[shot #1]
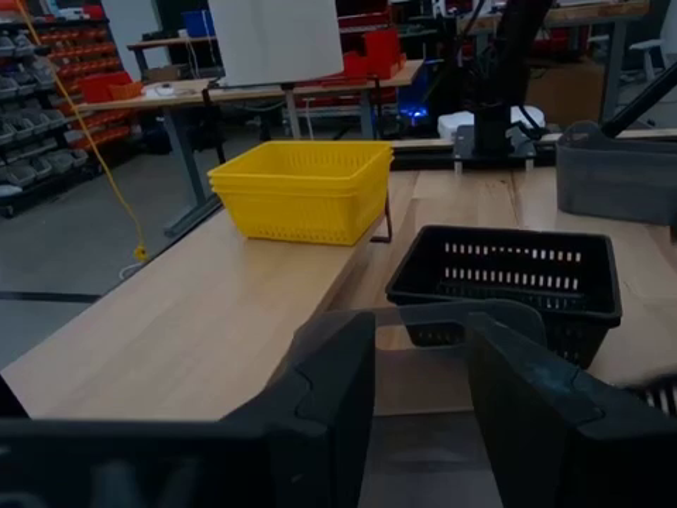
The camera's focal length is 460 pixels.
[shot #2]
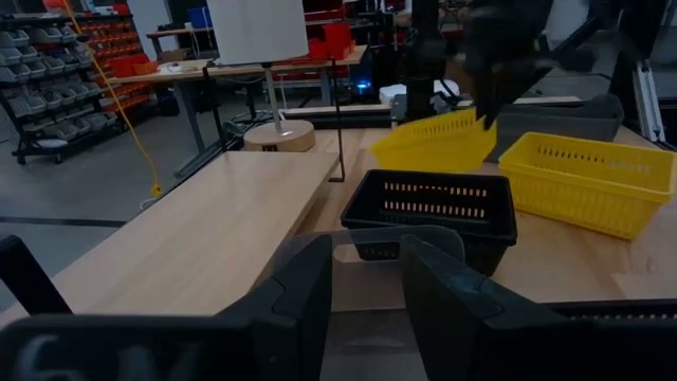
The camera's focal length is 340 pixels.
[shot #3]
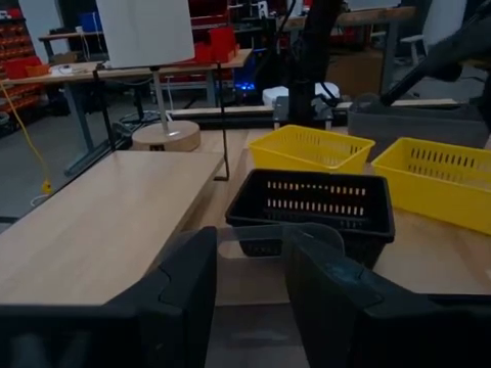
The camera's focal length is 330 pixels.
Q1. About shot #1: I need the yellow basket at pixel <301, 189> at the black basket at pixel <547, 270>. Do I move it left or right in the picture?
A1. Right

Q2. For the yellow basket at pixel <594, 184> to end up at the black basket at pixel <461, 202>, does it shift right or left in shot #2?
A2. Left

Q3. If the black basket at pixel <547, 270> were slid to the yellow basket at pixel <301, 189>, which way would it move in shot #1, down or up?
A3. Up

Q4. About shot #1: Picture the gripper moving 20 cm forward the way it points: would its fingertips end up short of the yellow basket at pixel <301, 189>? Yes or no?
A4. Yes

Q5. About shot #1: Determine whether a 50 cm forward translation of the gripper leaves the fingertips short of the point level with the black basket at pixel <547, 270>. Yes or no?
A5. No

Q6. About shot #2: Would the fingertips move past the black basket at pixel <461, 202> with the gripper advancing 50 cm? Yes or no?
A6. Yes

